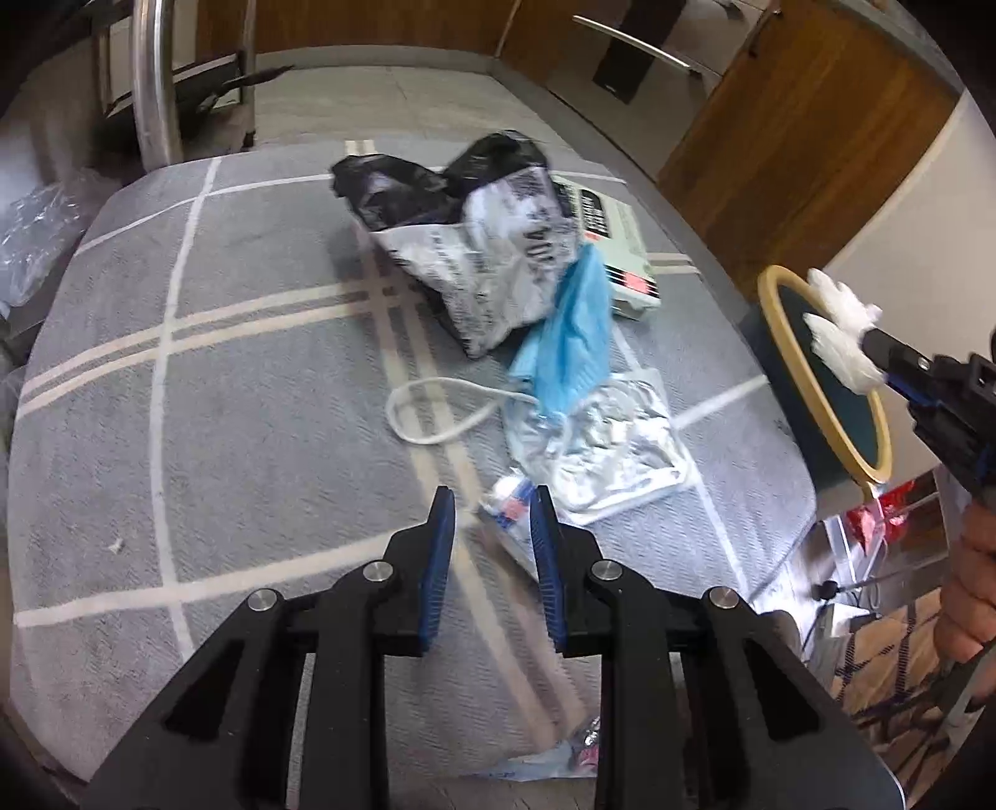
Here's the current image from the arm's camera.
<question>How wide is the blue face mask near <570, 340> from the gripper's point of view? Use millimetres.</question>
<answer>Around 31 millimetres across.</answer>
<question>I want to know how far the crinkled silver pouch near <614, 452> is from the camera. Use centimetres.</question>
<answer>16 centimetres, roughly.</answer>
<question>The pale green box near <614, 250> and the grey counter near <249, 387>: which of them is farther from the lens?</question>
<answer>the pale green box</answer>
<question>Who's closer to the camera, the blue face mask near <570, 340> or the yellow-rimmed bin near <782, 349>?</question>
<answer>The blue face mask is nearer the lens.</answer>
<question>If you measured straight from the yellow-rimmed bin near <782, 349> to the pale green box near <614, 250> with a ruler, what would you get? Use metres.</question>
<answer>They're about 0.16 metres apart.</answer>
